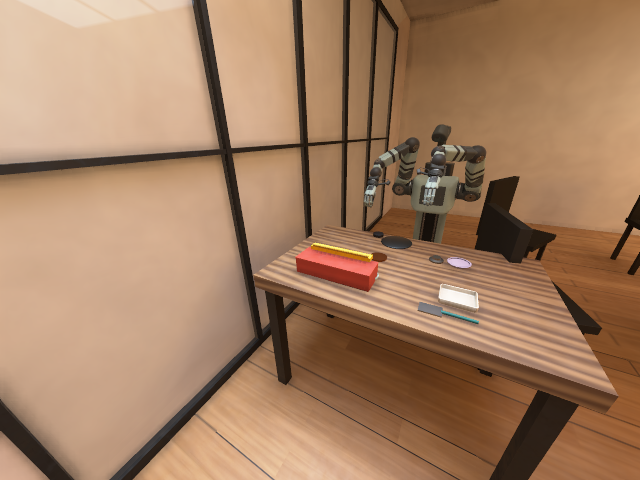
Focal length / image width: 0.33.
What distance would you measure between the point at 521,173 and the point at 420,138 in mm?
1620

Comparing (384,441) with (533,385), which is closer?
(533,385)

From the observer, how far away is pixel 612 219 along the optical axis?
10.823ft

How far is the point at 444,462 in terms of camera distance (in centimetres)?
106.5

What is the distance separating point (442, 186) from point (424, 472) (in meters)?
1.47

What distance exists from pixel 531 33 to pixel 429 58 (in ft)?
3.99

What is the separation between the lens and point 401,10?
312.4cm

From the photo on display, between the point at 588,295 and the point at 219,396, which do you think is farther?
the point at 588,295

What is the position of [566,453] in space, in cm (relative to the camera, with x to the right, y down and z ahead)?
(114.5, 99.2, 108.2)

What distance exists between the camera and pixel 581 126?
3122mm

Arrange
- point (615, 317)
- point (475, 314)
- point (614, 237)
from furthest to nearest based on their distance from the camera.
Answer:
1. point (614, 237)
2. point (615, 317)
3. point (475, 314)

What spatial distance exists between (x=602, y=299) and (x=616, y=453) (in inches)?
60.85

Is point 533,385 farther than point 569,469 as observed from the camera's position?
No

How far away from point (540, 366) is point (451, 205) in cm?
105.8

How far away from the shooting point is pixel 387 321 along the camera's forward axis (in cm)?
82.5

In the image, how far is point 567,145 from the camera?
3.25m

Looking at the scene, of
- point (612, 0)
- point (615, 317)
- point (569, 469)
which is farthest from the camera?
point (612, 0)

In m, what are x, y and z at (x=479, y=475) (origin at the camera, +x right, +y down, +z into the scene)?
(0.699, 1.033, 1.021)

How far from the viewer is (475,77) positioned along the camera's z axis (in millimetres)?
3453

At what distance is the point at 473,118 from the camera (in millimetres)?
3635

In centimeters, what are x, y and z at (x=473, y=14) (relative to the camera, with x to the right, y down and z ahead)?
(212.8, -312.6, 323.0)

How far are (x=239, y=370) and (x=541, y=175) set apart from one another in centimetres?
469.0

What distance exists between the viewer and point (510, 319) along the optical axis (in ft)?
2.65
